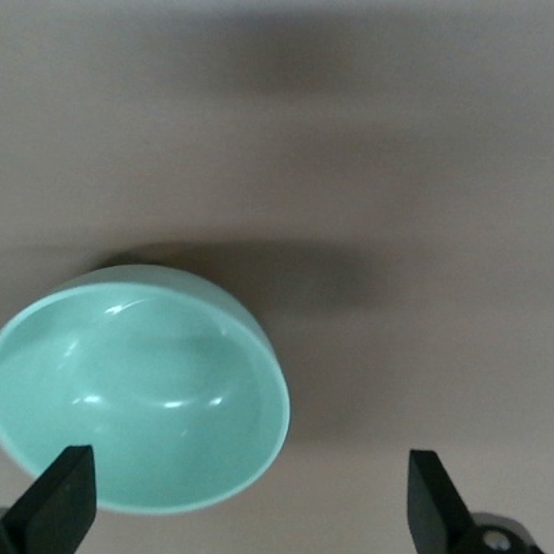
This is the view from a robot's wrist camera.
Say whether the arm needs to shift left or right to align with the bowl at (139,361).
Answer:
The bowl at (139,361)? left.
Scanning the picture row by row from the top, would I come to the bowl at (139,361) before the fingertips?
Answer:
Yes.
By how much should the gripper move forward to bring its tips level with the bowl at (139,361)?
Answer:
That'd be 121mm.
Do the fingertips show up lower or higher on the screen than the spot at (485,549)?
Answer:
In the shot, the fingertips appear higher than the spot at (485,549).
